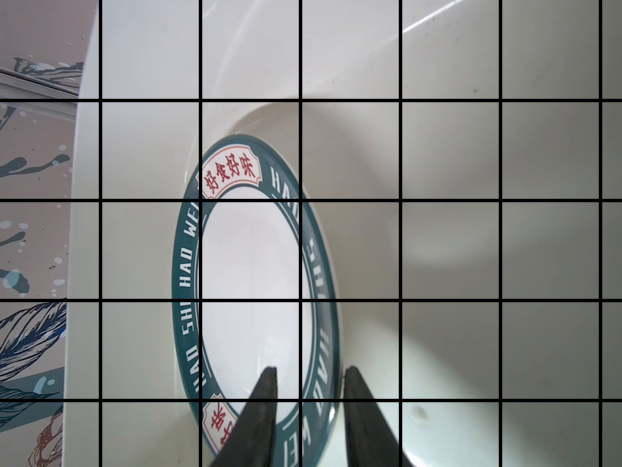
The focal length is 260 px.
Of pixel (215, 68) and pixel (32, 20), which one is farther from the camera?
pixel (32, 20)

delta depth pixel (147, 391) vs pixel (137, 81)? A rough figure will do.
8 cm

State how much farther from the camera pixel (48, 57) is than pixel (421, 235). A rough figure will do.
25 cm

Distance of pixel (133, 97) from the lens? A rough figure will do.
16 cm

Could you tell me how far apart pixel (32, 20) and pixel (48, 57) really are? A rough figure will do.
9 cm

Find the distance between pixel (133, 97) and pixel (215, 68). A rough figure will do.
7 cm

